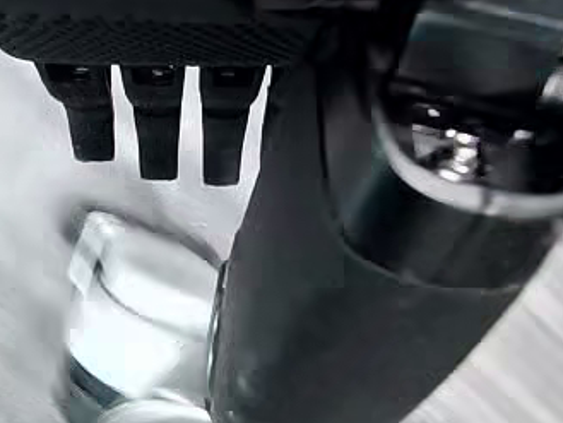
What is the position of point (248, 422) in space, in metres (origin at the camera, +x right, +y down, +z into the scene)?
(-0.007, 0.045, 0.114)

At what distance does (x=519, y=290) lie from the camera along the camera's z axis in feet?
0.248

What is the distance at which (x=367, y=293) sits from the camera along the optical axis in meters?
0.076

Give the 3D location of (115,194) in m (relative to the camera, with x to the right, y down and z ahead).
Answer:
(-0.195, -0.019, 0.581)

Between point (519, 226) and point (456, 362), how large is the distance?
0.124 ft

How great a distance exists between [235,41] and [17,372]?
60.7cm

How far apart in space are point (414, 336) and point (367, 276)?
0.052 feet

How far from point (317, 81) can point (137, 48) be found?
29 mm

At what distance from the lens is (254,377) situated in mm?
105

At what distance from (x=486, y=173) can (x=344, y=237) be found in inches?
0.74

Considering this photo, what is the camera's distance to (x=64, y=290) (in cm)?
56.9

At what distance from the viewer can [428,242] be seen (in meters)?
0.064

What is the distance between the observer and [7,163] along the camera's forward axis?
536 millimetres

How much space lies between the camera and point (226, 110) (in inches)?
5.62

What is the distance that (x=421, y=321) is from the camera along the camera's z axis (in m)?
0.078

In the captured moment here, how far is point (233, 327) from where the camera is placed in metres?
0.104

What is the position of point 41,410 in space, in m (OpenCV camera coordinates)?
(-0.274, 0.228, 0.572)
